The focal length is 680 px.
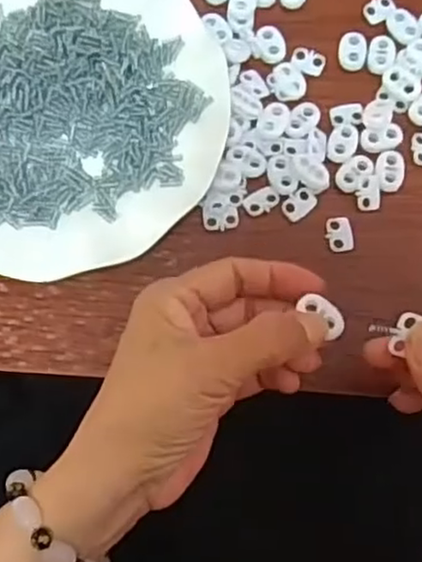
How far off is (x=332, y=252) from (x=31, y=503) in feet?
0.637

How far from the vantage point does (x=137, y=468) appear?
0.258m

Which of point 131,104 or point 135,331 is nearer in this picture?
point 135,331

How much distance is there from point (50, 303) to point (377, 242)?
0.571ft

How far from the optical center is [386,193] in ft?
1.198

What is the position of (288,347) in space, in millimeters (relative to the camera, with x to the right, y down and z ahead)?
(31, 27, 276)

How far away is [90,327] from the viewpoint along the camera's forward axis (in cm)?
35.3

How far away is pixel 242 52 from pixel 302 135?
0.197 ft

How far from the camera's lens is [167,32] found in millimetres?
373

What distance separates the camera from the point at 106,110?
367mm

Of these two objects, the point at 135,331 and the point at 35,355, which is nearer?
the point at 135,331

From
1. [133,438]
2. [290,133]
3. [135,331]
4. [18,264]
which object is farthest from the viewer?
[290,133]

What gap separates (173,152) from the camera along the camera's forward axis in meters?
0.356

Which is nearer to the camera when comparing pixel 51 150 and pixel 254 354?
pixel 254 354

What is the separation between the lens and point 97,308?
13.98 inches

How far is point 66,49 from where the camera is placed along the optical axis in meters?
0.370

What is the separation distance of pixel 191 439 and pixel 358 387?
14.7 centimetres

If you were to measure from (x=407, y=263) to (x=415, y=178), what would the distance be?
1.88 inches

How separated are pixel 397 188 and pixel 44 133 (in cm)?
19.1

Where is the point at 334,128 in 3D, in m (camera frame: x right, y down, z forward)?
(0.067, -0.083, 0.374)

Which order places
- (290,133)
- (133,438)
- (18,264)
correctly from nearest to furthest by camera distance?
(133,438) < (18,264) < (290,133)

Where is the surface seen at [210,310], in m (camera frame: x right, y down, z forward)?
(0.000, 0.014, 0.316)

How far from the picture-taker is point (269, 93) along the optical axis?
379 mm
